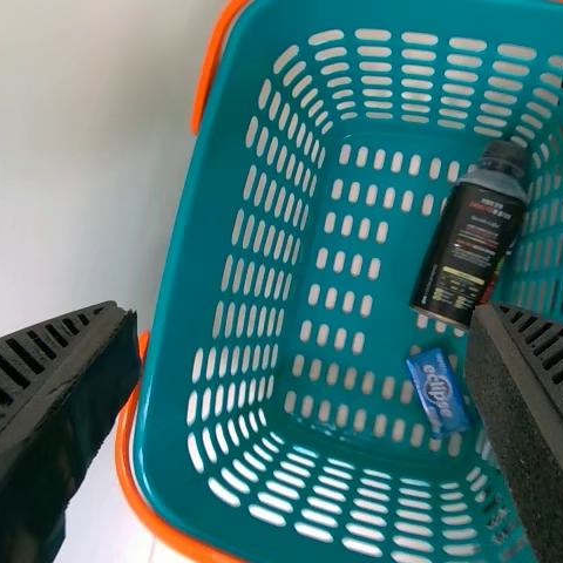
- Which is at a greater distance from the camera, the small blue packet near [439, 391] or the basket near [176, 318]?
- the small blue packet
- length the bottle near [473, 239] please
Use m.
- 0.164 m
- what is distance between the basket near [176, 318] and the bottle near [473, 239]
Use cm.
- 23.9 cm
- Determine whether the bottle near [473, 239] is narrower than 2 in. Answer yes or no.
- no
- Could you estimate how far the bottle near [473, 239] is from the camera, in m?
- 0.376 m
